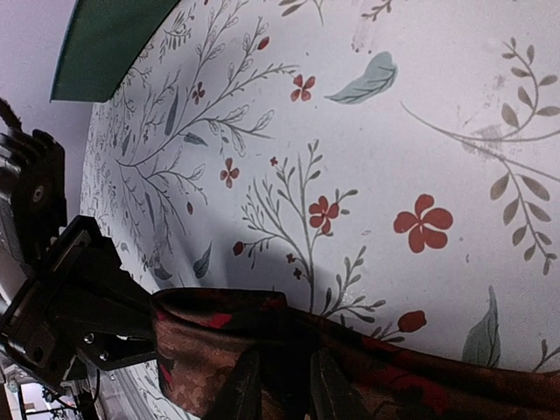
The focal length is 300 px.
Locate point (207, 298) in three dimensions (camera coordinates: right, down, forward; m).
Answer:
(-0.029, 0.035, 0.110)

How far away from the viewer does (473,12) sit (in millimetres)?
63

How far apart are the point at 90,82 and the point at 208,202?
264 mm

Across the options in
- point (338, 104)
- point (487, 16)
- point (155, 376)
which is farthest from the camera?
point (155, 376)

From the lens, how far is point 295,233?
112mm

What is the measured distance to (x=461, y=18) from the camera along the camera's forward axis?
6.6 centimetres

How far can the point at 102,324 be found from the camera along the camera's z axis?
0.116 meters

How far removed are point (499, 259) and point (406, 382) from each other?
43mm

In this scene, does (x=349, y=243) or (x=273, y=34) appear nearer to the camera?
(x=349, y=243)

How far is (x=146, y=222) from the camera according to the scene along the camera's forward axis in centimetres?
21.9

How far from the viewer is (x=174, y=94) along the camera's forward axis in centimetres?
19.0

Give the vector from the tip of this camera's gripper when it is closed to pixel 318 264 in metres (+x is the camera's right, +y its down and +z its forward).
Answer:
(0.012, -0.032, 0.011)

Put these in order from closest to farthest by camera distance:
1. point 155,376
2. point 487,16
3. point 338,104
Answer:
point 487,16 → point 338,104 → point 155,376

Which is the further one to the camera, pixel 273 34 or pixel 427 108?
pixel 273 34

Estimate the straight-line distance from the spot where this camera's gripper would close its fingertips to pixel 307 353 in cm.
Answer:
1.0

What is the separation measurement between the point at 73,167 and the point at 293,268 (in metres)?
0.579

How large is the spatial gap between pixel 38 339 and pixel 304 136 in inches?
5.94

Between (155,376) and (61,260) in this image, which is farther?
(155,376)

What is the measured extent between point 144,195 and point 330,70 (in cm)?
18.0

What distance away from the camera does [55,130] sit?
0.448 metres

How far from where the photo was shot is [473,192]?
0.224ft

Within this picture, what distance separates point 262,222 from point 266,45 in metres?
0.081

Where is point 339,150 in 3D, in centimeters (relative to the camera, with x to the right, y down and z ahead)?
(1.9, -1.9, 9.9)

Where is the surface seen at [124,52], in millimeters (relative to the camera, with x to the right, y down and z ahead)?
(-161, -160, 248)

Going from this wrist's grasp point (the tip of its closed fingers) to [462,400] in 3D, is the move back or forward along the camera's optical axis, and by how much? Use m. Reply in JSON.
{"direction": "back", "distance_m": 0.036}

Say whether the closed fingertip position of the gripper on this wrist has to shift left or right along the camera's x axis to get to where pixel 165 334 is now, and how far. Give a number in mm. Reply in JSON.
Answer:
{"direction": "left", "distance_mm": 45}

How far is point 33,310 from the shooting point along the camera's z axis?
0.337ft
